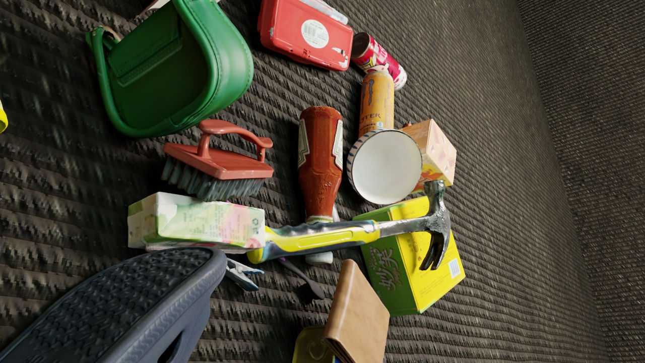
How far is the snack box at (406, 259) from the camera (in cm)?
74.8
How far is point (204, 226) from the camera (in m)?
0.412
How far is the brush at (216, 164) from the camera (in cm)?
45.9
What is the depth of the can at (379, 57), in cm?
85.8
